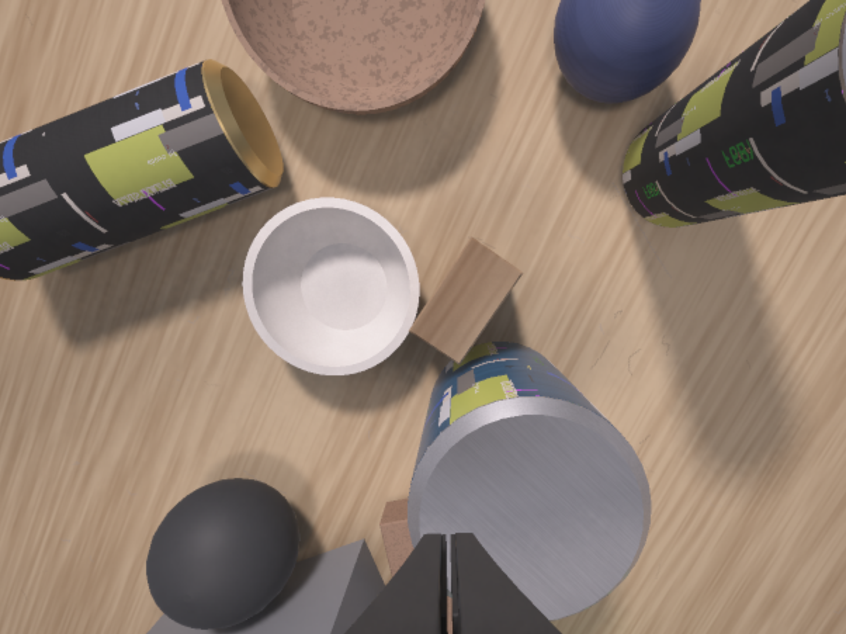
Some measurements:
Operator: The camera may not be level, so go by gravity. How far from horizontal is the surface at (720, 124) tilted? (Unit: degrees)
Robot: ~90°.
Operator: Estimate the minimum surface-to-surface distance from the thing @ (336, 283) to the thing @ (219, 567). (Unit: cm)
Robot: ~6.4 cm.
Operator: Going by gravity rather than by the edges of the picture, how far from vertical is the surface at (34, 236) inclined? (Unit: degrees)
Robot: ~46°.
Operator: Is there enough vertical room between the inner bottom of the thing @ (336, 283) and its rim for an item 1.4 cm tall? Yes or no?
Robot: Yes.
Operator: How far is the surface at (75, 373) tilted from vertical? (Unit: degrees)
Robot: ~90°.
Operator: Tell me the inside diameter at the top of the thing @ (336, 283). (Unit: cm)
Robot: ~7.3 cm.
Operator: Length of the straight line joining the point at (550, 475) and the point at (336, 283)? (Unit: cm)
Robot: ~14.8 cm.
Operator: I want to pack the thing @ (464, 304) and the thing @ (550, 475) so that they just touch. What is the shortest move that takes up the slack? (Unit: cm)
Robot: ~0.4 cm.
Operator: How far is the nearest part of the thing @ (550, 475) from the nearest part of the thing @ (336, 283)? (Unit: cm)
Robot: ~2.5 cm.
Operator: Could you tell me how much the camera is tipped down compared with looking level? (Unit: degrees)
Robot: ~82°.
